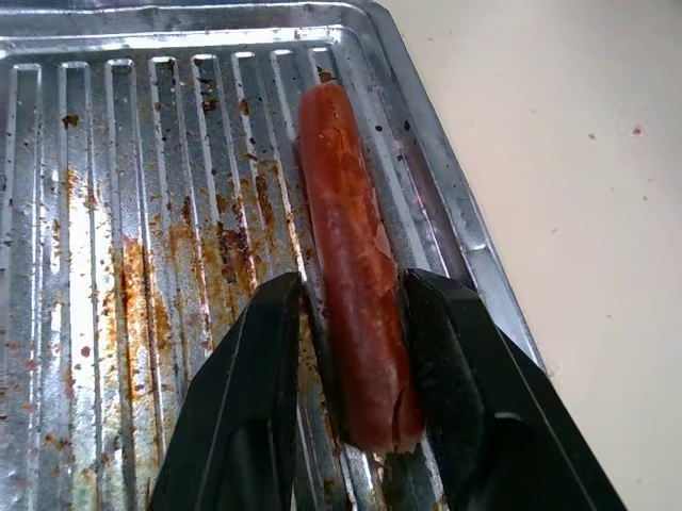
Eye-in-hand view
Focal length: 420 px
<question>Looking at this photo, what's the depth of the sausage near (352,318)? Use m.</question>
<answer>0.086 m, roughly.</answer>
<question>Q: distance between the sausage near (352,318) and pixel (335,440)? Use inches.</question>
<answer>Estimated: 1.2 in.</answer>
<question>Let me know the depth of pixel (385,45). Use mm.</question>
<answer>Around 140 mm.</answer>
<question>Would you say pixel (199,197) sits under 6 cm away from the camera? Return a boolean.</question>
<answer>False</answer>
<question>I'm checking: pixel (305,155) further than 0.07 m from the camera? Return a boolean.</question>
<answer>True</answer>
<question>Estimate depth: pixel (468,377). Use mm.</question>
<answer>64 mm.</answer>
